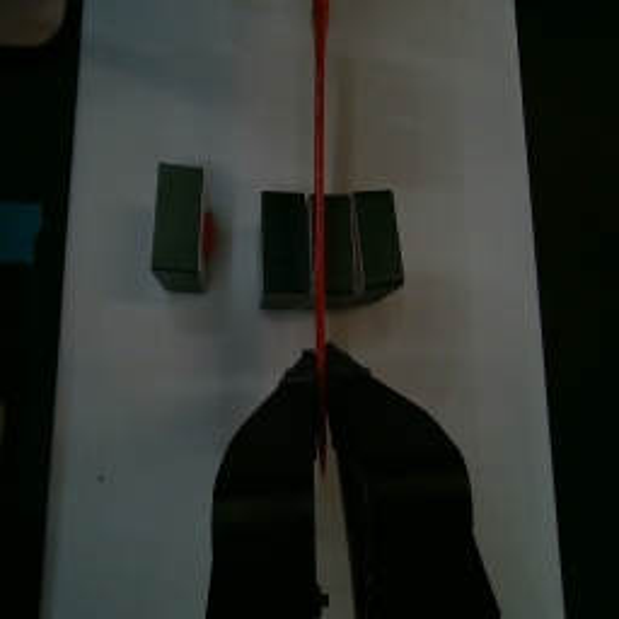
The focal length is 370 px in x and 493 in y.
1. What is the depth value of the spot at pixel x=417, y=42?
22.2 centimeters.
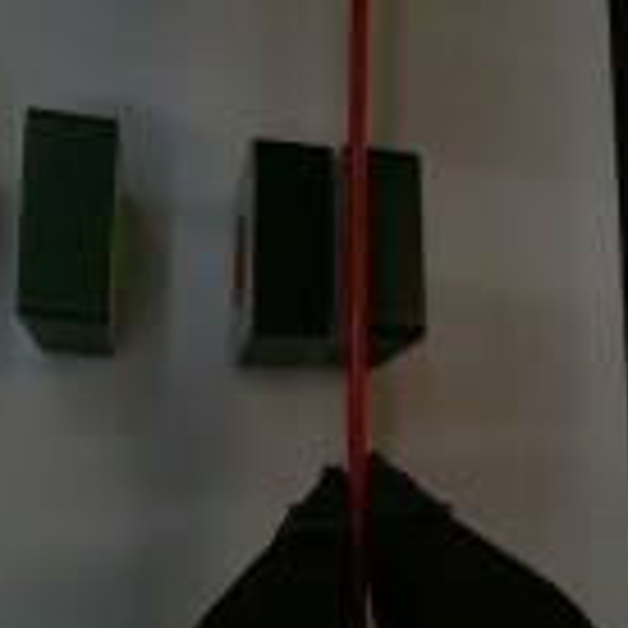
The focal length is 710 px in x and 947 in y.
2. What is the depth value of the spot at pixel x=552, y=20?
22.6 centimeters.
